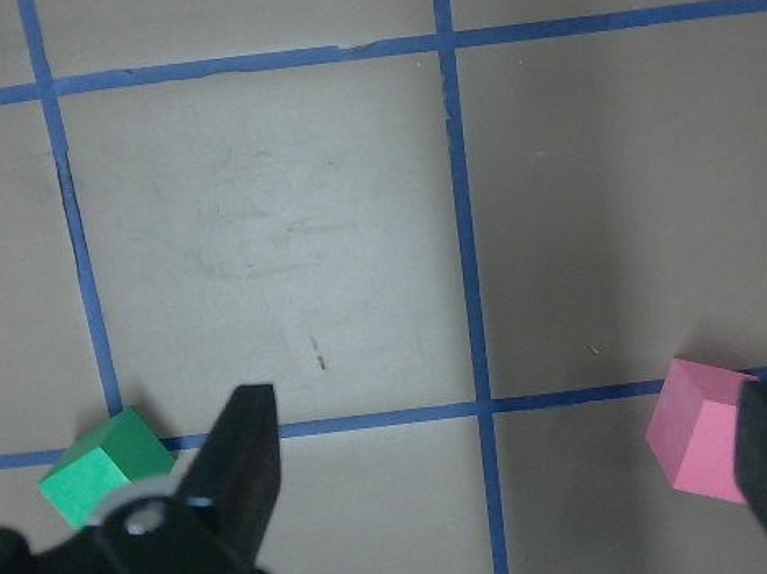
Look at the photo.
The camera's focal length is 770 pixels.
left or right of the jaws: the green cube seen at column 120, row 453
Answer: left
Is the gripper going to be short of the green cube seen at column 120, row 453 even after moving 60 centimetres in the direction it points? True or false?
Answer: false
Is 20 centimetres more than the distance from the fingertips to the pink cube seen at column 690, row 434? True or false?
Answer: false
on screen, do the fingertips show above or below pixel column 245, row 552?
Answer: above
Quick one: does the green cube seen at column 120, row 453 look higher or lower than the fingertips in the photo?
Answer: lower
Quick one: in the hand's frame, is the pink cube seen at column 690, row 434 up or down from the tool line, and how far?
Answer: 15.0 centimetres down
